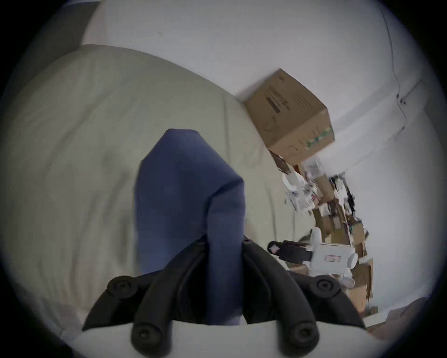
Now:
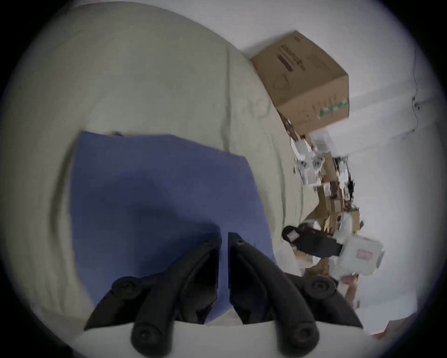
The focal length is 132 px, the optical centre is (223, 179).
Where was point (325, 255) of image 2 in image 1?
[298, 261]
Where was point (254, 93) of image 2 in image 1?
[247, 143]
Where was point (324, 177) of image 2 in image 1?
[321, 199]
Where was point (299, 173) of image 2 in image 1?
[290, 203]
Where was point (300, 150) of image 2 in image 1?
[292, 181]
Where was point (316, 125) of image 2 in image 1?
[305, 154]
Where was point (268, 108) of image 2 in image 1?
[260, 152]
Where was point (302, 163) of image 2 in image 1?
[293, 193]
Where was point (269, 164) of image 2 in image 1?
[261, 202]
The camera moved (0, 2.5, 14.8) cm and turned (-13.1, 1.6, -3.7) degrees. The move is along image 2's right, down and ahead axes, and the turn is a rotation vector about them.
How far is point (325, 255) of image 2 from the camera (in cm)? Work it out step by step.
Match in image 1: (298, 261)
Lens distortion: too large to triangulate
Depth by eye ≈ 16.3 cm
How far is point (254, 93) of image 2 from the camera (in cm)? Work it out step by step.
Match in image 1: (247, 143)
Lens distortion: too large to triangulate
Depth by eye ≈ 45.6 cm
